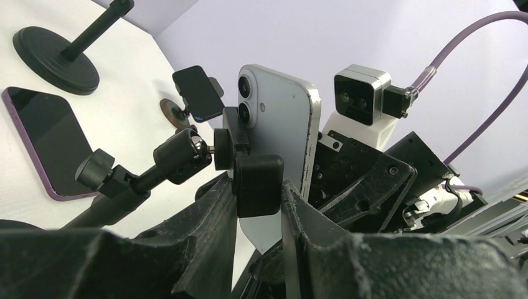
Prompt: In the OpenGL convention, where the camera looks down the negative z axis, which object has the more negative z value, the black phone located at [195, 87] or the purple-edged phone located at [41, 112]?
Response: the black phone

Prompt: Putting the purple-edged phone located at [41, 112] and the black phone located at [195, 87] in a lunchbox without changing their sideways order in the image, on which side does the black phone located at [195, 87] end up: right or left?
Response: right

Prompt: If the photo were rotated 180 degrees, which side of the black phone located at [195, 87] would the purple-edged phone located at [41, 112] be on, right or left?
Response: right

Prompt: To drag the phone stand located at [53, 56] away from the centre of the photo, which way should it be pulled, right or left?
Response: left

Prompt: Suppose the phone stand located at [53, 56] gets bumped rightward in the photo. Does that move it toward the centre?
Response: yes

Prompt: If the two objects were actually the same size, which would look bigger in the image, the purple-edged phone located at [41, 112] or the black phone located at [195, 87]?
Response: the purple-edged phone

